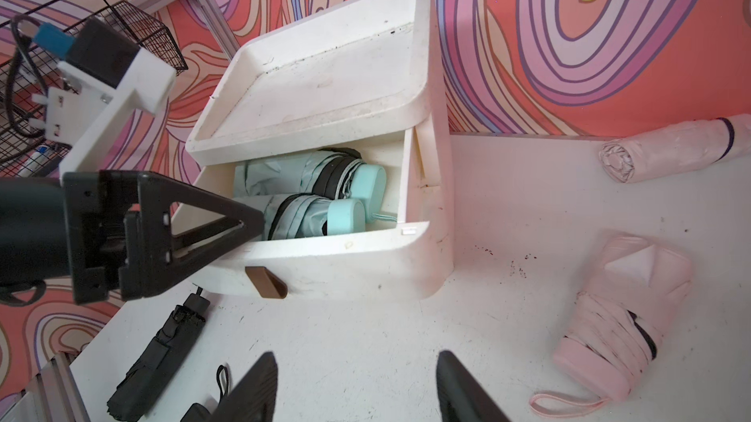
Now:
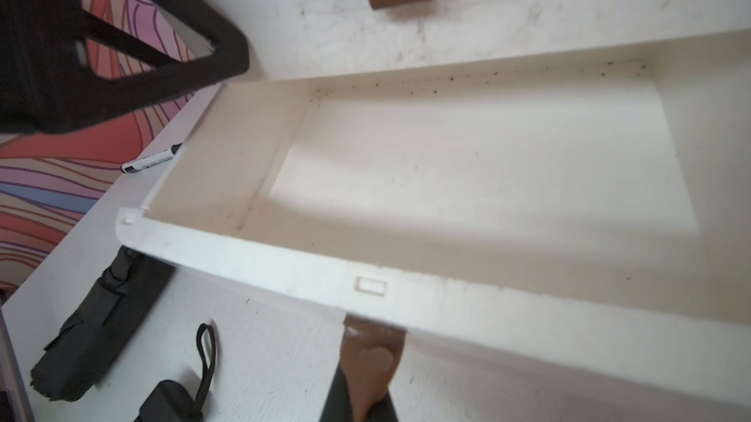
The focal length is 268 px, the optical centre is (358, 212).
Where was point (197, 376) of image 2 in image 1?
[216, 401]
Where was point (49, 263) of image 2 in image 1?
[106, 331]
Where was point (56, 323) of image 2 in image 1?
[114, 374]
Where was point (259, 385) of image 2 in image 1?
hidden
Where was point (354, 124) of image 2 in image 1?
hidden
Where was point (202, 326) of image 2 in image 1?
[220, 367]
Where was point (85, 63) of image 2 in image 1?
moved
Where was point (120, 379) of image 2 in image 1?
[162, 408]
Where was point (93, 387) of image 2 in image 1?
[144, 416]
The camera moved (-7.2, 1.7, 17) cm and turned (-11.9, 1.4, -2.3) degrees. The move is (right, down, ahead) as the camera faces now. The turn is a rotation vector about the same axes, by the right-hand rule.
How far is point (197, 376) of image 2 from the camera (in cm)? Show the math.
Same point in image 1: (216, 401)
Lens distortion: small, but non-square pixels can throw off triangulation
Estimated depth: about 24.7 cm
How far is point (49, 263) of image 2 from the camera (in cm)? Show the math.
Same point in image 1: (106, 331)
Lens distortion: small, but non-square pixels can throw off triangulation
Estimated depth: about 40.4 cm
